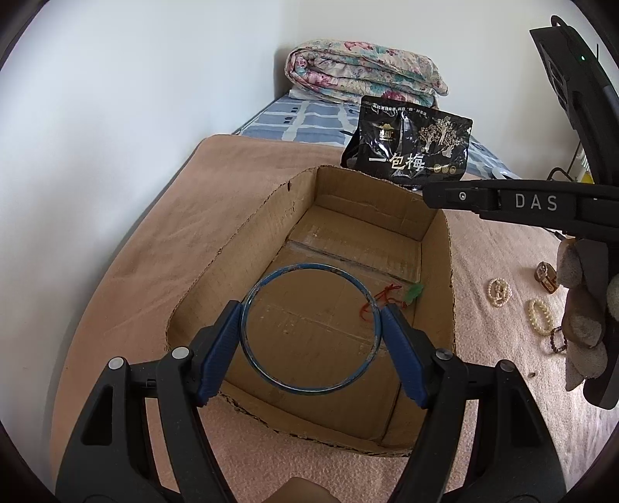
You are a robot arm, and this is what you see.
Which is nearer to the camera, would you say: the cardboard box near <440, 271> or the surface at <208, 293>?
The surface at <208, 293>
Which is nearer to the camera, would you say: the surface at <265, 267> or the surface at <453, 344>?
The surface at <453, 344>
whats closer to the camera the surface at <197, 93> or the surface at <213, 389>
The surface at <213, 389>
